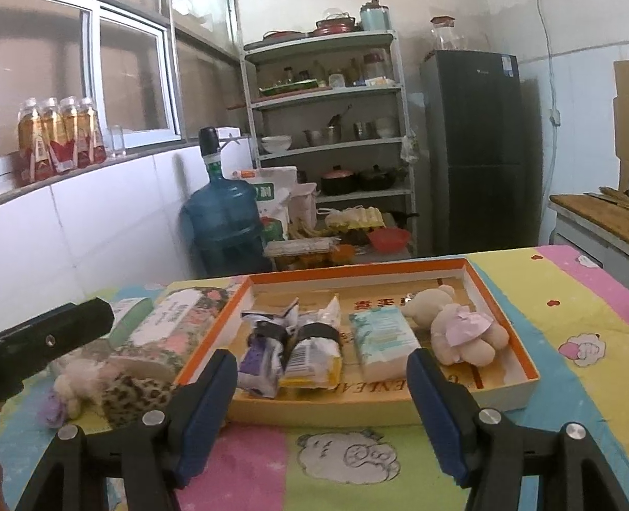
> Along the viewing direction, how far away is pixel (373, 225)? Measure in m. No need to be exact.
Approximately 1.5 m
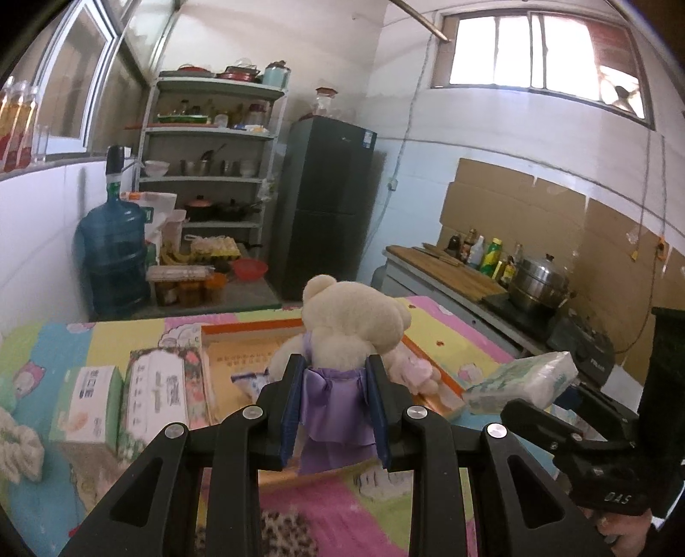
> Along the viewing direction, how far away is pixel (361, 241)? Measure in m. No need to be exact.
Approximately 2.4 m
